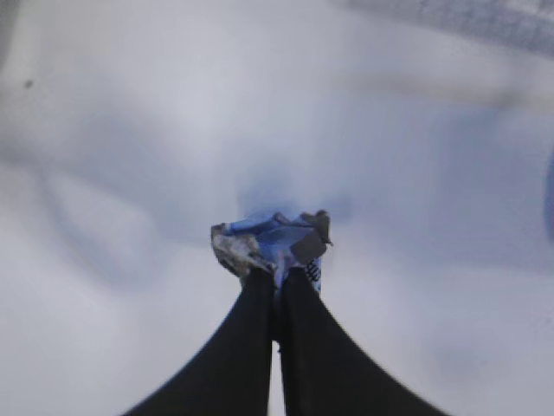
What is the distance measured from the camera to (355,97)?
120 millimetres

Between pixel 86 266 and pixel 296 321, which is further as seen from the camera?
pixel 86 266

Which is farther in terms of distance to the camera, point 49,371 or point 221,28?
point 49,371

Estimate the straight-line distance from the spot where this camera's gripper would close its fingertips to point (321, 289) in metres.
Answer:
0.029

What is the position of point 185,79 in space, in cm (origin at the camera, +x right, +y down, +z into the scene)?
(-2.8, -3.4, 12.8)

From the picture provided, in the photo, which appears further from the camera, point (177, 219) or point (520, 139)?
point (177, 219)

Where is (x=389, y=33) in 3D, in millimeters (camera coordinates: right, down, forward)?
(29, -41, 112)

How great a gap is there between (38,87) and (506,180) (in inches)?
5.76

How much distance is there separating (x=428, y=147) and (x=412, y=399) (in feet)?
0.250

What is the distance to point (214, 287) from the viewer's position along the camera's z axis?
153mm

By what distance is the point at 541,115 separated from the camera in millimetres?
113

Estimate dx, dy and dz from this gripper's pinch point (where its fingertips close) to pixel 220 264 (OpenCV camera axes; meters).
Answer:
(-0.019, 0.000, 0.028)

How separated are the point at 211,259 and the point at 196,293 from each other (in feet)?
0.053

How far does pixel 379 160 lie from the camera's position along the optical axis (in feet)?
0.411

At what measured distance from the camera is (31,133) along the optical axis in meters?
0.145

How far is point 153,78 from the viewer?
5.11 inches

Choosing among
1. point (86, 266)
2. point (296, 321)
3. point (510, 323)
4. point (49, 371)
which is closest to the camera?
point (296, 321)

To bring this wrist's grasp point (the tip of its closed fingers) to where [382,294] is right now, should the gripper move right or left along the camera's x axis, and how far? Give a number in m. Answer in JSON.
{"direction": "right", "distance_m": 0.035}

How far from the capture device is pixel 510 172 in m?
0.119

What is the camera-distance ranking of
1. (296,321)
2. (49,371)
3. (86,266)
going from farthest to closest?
1. (49,371)
2. (86,266)
3. (296,321)

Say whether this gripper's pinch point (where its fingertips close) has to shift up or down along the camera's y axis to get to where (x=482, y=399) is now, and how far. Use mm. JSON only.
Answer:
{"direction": "down", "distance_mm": 46}

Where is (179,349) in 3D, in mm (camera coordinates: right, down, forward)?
(-39, 62, 167)

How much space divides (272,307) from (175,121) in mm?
67

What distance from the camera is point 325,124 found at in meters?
0.125

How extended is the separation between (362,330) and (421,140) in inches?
2.71

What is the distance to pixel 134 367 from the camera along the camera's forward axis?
175 mm

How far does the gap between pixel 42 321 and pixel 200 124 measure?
0.371 feet
